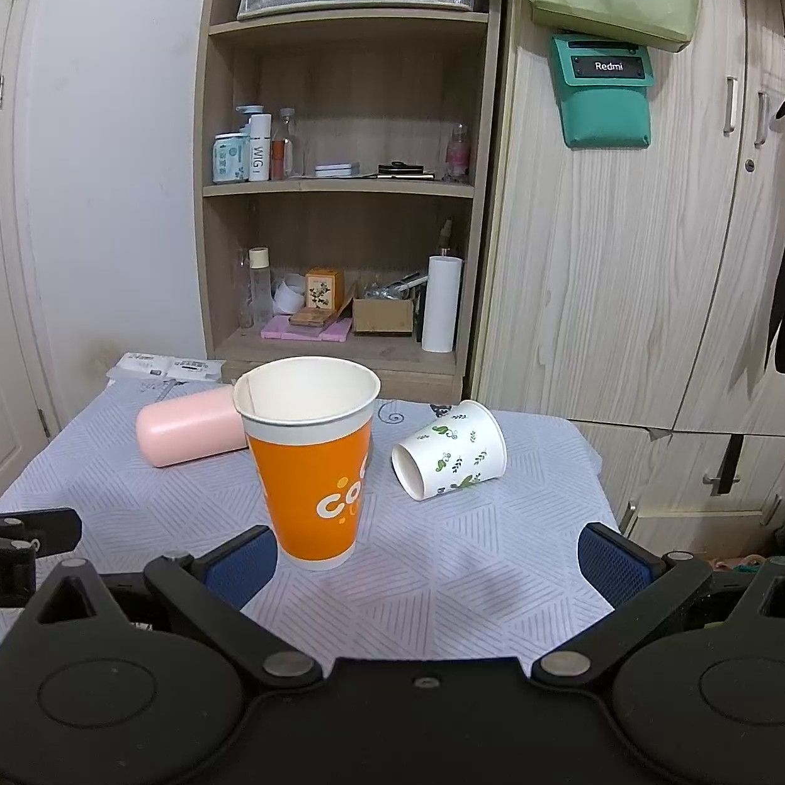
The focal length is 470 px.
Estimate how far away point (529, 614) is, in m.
0.303
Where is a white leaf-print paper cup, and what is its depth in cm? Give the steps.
Position in the image: (450, 452)
Opposite edges: (392, 466), (502, 433)
Apparent size = sqrt((502 - 392)**2 + (466 - 433)**2) = 115 px
Real size ~ 10.0 cm
Depth = focal length * real size / apparent size = 470 * 10.0 / 115 = 40.9 cm
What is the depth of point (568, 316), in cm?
70.2
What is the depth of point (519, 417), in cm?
53.5
